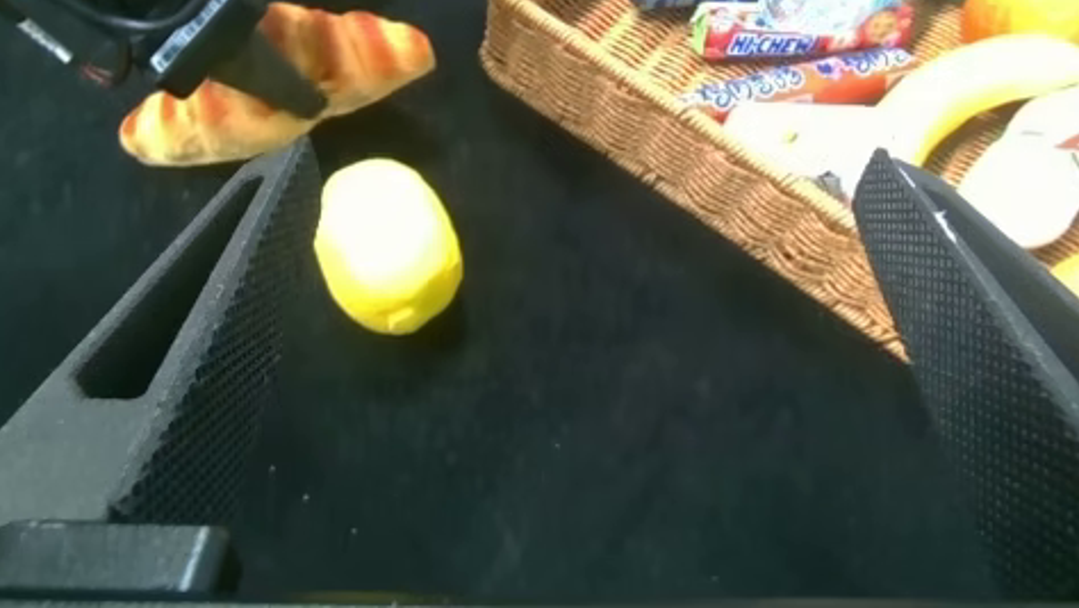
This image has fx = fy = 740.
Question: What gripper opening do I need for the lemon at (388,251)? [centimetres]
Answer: About 5.9 cm.

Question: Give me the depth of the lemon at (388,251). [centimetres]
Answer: About 30.9 cm.

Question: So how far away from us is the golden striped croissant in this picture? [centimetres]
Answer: About 35.4 cm.

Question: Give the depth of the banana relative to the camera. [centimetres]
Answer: About 39.3 cm.

